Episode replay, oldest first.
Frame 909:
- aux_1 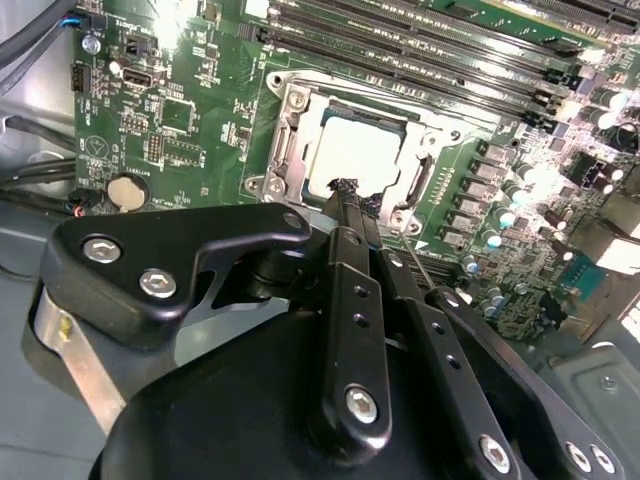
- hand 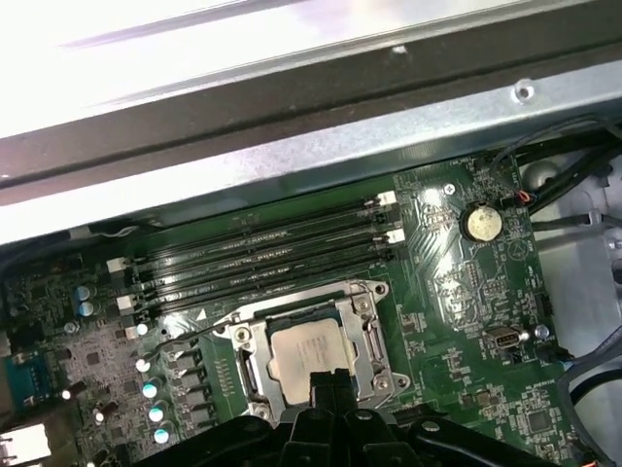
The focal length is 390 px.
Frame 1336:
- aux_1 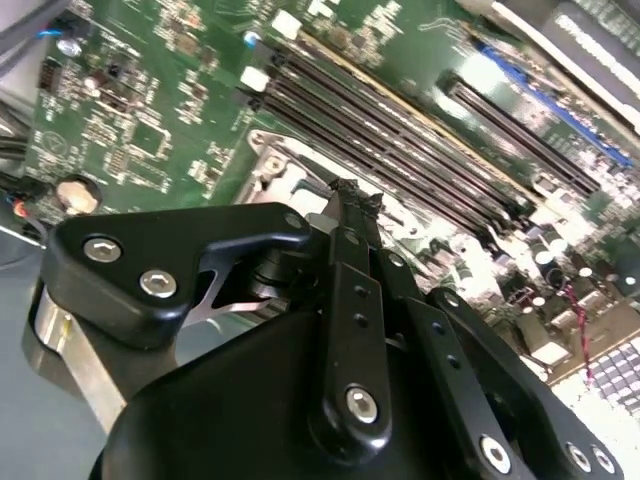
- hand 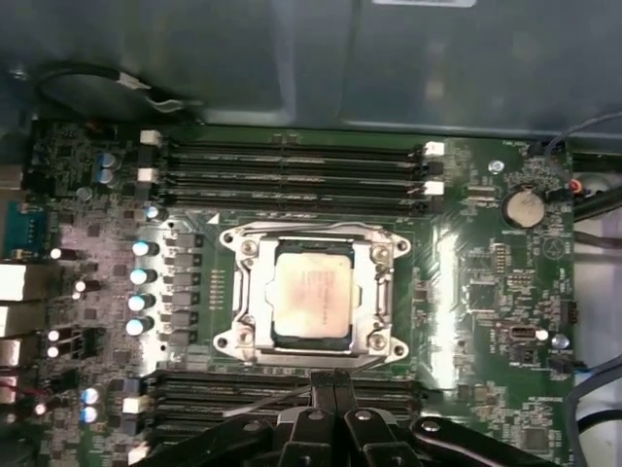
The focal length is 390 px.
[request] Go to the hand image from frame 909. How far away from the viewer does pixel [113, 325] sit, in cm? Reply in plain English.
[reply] Roughly 21.8 cm from the viewpoint.
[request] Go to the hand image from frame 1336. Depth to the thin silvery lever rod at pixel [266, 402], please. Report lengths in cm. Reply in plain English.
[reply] Its depth is about 19.7 cm.
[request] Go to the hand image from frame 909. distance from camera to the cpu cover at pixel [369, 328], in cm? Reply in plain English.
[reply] 21.6 cm, roughly.
